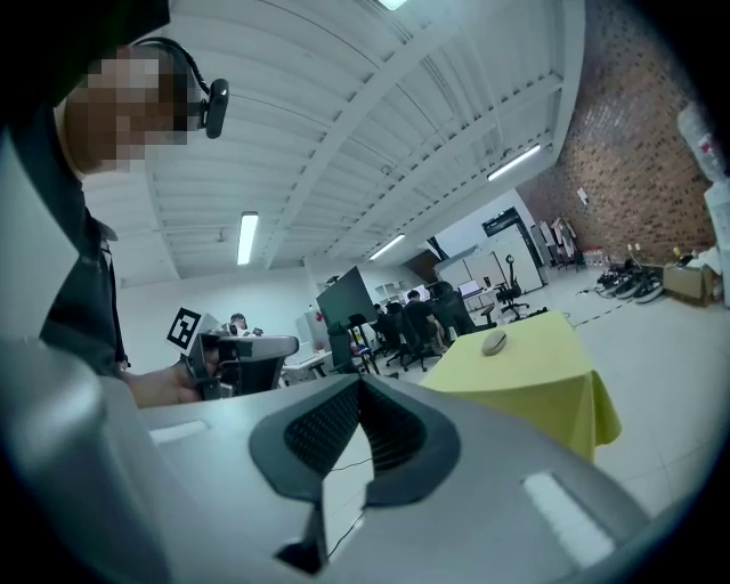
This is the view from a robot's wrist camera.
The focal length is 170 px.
point x=289, y=257 depth from viewpoint (metres): 3.72
the case at x=493, y=343 depth from viewpoint (metres): 0.59
point x=438, y=284 depth from viewpoint (metres): 1.71
